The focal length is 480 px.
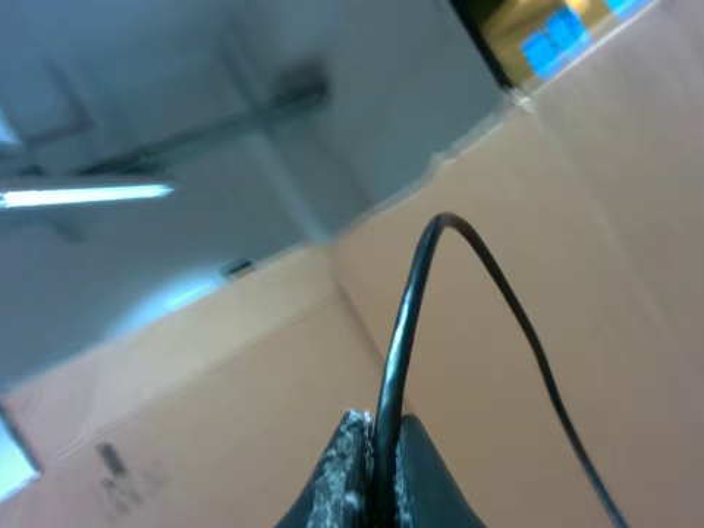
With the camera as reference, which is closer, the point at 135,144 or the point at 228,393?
the point at 228,393

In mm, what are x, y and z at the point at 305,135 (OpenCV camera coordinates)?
(-373, -1067, 3997)

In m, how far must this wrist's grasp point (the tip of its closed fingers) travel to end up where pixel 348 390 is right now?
1.016

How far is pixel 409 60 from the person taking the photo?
3.173m

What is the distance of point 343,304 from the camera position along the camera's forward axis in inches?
44.29

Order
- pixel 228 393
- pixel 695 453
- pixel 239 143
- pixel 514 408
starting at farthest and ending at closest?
pixel 239 143, pixel 228 393, pixel 514 408, pixel 695 453

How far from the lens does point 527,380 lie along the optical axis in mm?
620

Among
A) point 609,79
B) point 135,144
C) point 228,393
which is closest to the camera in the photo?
point 609,79

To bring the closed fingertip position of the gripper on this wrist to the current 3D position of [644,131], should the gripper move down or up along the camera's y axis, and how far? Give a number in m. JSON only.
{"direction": "up", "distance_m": 0.151}

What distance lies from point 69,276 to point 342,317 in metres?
2.907

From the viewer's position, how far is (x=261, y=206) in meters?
3.780

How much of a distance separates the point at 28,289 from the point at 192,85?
1.797 metres

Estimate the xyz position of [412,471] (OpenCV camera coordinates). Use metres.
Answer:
(0.009, 0.030, 0.068)

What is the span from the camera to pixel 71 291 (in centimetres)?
333.3

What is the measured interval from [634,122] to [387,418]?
426 mm

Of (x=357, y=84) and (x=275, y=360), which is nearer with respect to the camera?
(x=275, y=360)

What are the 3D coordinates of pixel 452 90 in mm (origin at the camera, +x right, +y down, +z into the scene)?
(650, -1119, 3008)

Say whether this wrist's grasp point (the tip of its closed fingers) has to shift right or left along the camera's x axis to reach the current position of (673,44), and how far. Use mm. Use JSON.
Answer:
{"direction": "right", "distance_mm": 253}

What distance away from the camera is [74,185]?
10.318 ft

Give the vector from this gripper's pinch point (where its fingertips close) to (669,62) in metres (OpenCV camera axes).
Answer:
(0.253, -0.201, 0.272)

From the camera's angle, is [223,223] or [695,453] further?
[223,223]

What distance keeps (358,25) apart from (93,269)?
249.7cm

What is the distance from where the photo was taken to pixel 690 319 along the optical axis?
39.7 cm

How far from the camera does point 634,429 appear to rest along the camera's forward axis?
1.604ft

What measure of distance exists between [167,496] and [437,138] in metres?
2.770

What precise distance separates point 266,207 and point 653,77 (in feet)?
11.623

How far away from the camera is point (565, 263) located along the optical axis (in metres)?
0.499
